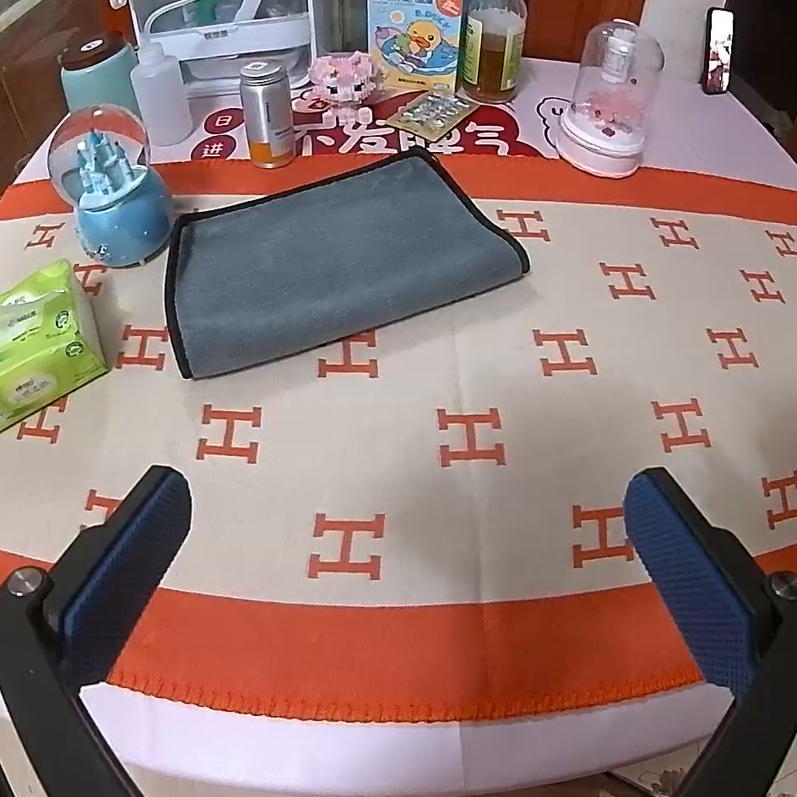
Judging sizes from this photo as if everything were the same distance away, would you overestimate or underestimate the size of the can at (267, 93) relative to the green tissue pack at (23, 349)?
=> underestimate
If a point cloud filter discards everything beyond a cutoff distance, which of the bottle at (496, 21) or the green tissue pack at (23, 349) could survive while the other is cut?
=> the green tissue pack
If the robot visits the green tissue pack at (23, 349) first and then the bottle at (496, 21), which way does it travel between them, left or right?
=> right
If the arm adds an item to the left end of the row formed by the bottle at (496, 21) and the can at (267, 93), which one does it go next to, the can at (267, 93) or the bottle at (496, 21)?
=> the can
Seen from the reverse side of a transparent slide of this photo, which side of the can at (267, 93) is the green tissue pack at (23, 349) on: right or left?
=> right
